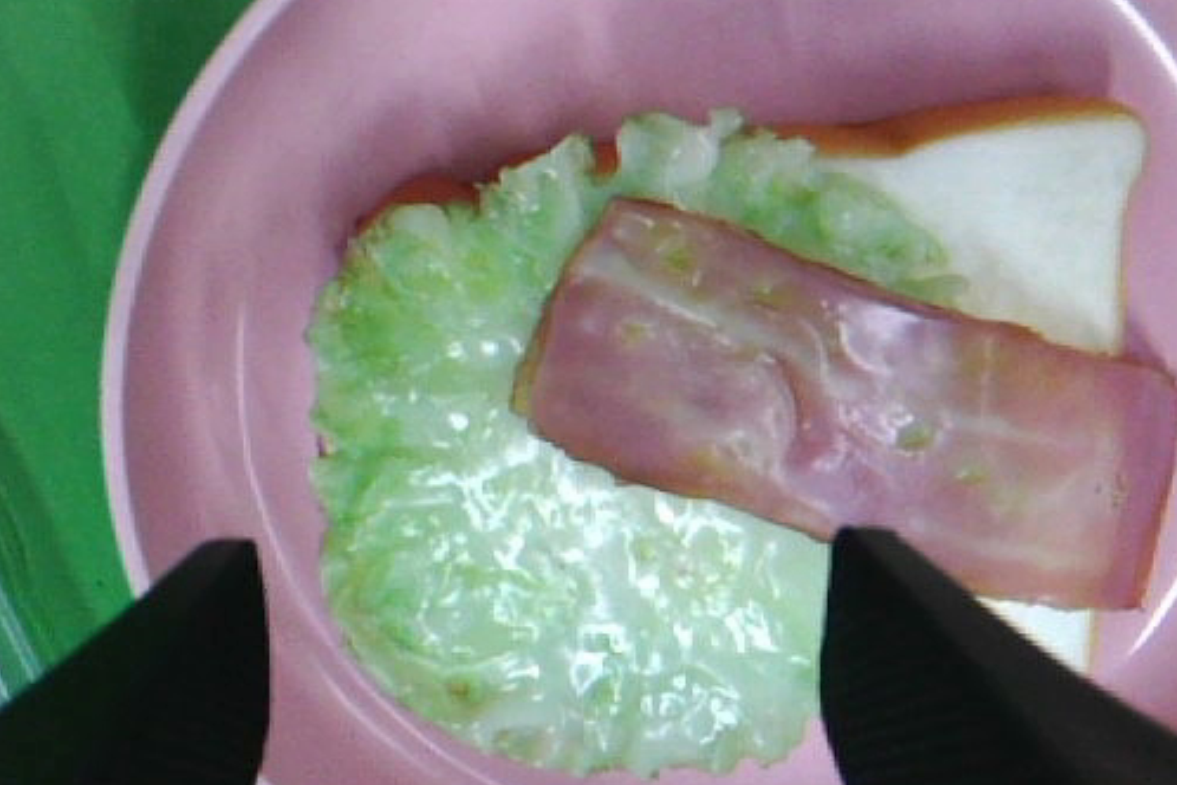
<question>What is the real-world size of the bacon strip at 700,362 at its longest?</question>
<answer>Around 0.109 meters, longest side.</answer>
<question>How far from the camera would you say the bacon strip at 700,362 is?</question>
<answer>Maybe 0.180 meters.</answer>
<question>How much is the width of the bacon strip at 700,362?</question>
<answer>It's about 0.041 meters across.</answer>
